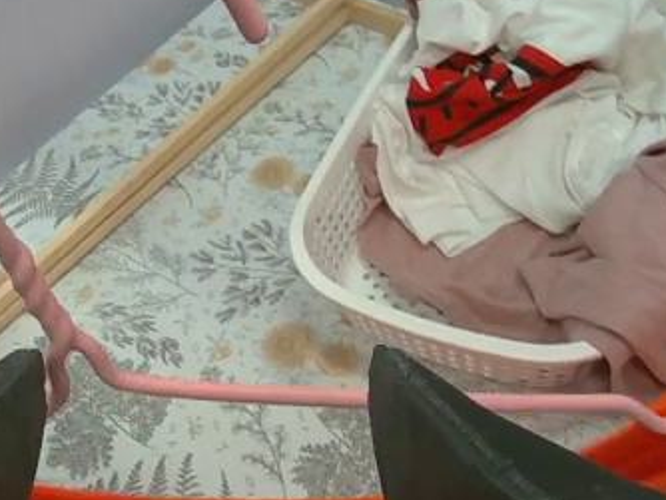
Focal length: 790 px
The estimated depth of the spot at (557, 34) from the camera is 57.7 cm.
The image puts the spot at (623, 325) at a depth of 46.1 cm.
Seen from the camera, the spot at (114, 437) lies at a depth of 57.1 cm.
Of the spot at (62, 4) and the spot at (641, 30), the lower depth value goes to the spot at (641, 30).
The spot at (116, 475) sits 55.2 cm from the camera.
